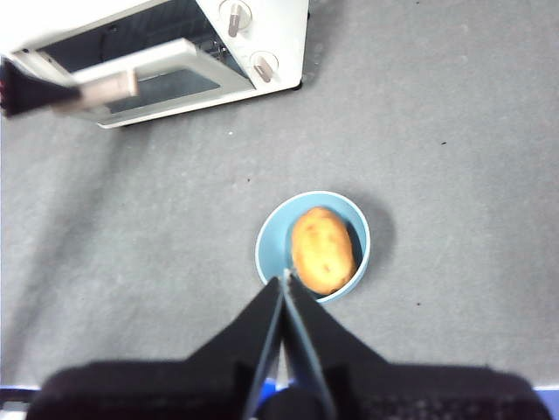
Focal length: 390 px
Q1. What's the z-distance of the spot at x=136, y=160 from the camera?
A1. 25.3 inches

Q2. the spot at x=307, y=332 or the potato located at x=322, y=249 nearer to camera
A2. the spot at x=307, y=332

Q3. how far away is the blue bowl located at x=272, y=254 from the camera in this shot
A3. 16.6 inches

Q4. what's the real distance the spot at x=136, y=160 to the potato located at x=322, y=249
A4. 15.8 inches

Q5. How far does the spot at x=334, y=37 lie from the point of view of this shot?
A5. 23.3 inches

Q6. Tell me the distance from the camera to the spot at x=316, y=312.
A6. 4.0 inches

Q7. What's the camera's distance to the spot at x=540, y=149?
A7. 15.8 inches

